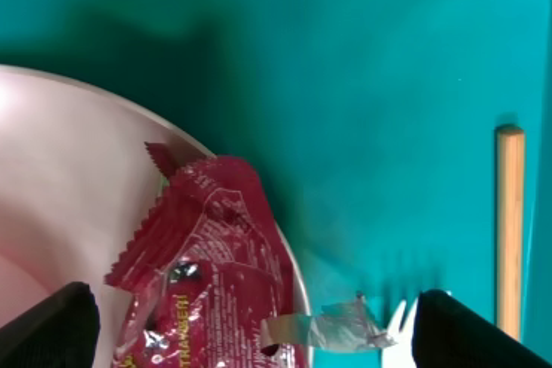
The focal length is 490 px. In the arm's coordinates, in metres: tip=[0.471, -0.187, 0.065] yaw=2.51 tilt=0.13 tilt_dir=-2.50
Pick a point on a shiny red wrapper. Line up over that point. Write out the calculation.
Shiny red wrapper: pixel (201, 268)
Where the gripper would land: (249, 245)
Offset right in the picture ≈ -0.011 m
Offset up in the picture ≈ -0.003 m
Picture right, in the arm's axes = (cos(yaw), sin(yaw)) = (cos(2.51), sin(2.51)) = (-0.807, 0.590)
Picture up, in the arm's axes = (-sin(yaw), cos(yaw)) = (-0.590, -0.807)
Move = offset right * picture right + offset up * picture up = -0.011 * (-0.807, 0.590) + (-0.003) * (-0.590, -0.807) = (0.011, -0.004) m
Target = tip + move = (0.471, -0.187) + (0.011, -0.004) = (0.482, -0.191) m
Length of the move = sqrt(0.011^2 + (-0.004)^2) = 0.012 m
Lined up before the move (within 0.02 m)? 0.012 < 0.02, so yes
